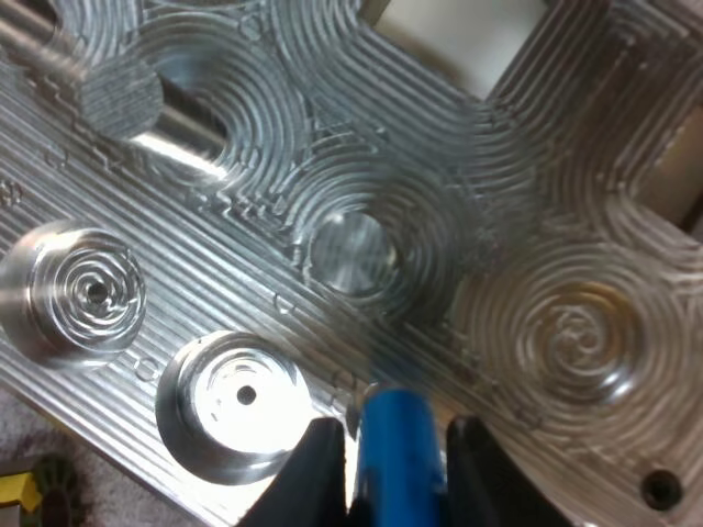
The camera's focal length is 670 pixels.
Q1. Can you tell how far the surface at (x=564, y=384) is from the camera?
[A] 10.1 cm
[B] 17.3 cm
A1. [B] 17.3 cm

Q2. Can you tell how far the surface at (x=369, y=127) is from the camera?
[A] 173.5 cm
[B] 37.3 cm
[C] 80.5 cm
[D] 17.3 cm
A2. [D] 17.3 cm

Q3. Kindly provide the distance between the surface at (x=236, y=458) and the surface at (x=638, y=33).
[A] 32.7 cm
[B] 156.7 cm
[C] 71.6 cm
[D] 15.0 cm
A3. [D] 15.0 cm

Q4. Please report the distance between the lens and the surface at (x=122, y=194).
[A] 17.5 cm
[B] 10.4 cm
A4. [A] 17.5 cm

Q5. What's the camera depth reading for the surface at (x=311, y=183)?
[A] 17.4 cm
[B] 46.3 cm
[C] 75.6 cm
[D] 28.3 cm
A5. [A] 17.4 cm

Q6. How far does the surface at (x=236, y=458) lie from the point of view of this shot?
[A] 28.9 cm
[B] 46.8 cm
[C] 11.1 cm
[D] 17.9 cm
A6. [D] 17.9 cm

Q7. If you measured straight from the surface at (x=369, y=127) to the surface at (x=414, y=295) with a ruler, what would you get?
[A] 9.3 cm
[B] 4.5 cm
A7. [B] 4.5 cm

